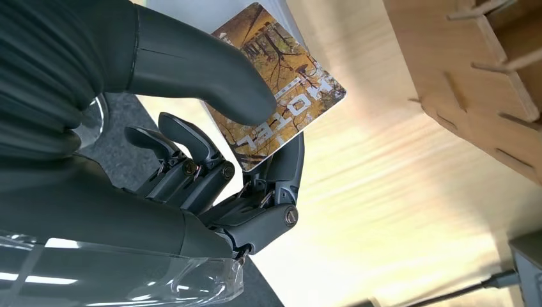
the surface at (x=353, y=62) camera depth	22.8 cm.
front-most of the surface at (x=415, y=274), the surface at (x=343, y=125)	The surface at (x=343, y=125).
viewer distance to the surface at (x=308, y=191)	27.3 cm.
